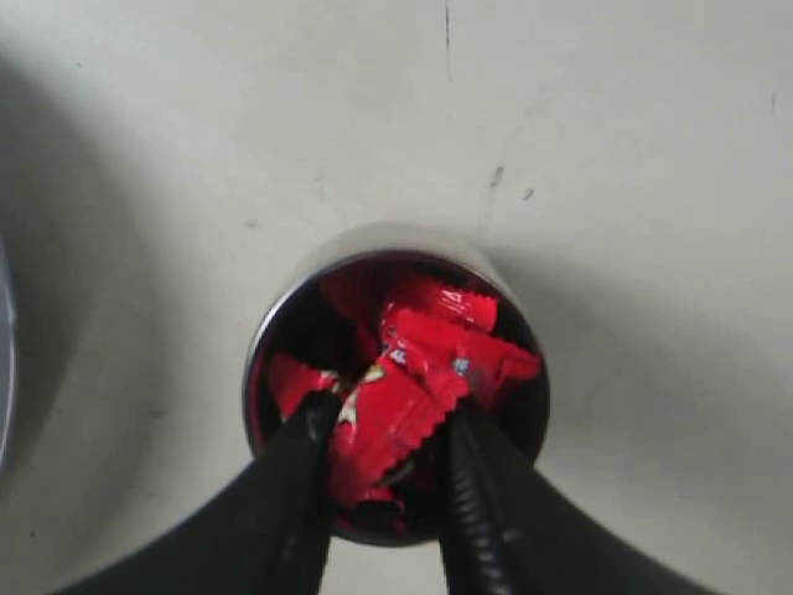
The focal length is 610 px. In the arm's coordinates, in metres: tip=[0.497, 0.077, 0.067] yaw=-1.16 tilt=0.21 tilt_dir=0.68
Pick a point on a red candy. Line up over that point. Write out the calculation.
Red candy: pixel (399, 430)
Spot straight below the gripper: (392, 434)
Gap right in the image ≈ 0.001 m
Gap up in the image ≈ 0.008 m
Image right, in the arm's axes = (cos(yaw), sin(yaw)) = (cos(-1.16), sin(-1.16)) = (0.399, -0.917)
Image up, in the arm's axes = (-sin(yaw), cos(yaw)) = (0.917, 0.399)
Move = gap right × image right + gap up × image up = 0.001 × (0.399, -0.917) + 0.008 × (0.917, 0.399) = (0.008, 0.002) m
Target = tip + move = (0.497, 0.077) + (0.008, 0.002) = (0.505, 0.079) m
Distance to move = √(0.008² + 0.002²) = 0.008 m
Lined up before moving (within 0.02 m)? 0.008 < 0.02, so yes
